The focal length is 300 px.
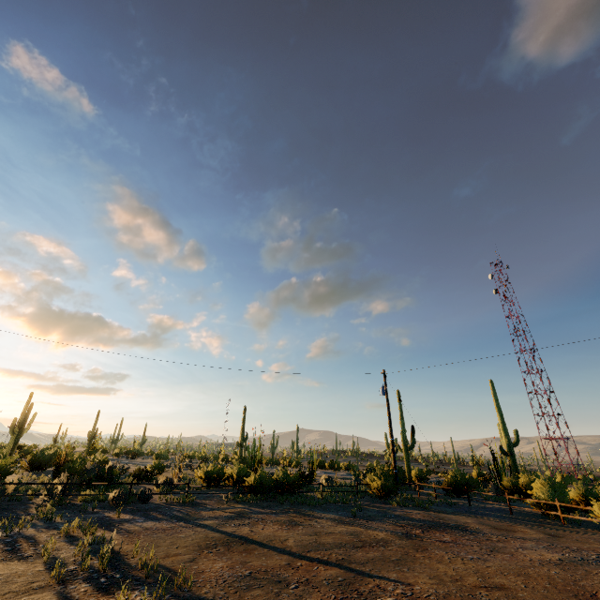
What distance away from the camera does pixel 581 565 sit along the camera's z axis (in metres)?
7.53

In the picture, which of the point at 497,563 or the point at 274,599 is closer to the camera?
the point at 274,599

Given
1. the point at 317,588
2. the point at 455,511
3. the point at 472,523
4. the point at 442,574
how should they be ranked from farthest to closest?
the point at 455,511, the point at 472,523, the point at 442,574, the point at 317,588

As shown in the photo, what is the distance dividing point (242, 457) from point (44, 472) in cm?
3845

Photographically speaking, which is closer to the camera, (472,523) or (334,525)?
(334,525)

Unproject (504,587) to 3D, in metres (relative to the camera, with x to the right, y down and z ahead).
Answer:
(4.19, 5.88, 6.14)

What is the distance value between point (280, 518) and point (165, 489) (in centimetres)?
1091

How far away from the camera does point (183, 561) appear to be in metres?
7.20

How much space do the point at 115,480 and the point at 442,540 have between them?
58.1ft

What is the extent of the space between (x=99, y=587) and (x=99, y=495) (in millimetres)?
11851

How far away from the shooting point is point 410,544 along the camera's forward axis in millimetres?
9281

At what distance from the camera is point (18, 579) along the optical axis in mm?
5852

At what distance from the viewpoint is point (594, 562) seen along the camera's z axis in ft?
25.6

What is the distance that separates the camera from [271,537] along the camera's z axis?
31.2 feet

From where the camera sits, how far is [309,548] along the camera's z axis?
8477 millimetres

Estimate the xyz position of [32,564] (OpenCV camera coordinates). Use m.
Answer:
(-5.96, 5.89, 6.68)

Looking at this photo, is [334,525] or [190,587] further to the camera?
[334,525]

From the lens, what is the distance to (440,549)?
875cm

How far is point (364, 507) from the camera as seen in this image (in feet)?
52.4

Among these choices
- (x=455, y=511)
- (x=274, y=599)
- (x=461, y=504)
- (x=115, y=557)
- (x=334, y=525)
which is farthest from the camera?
(x=461, y=504)

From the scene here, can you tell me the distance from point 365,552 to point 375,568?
1.36 meters

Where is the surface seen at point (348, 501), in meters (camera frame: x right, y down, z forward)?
(2.85, 11.86, 17.69)

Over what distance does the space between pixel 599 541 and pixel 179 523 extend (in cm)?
1540
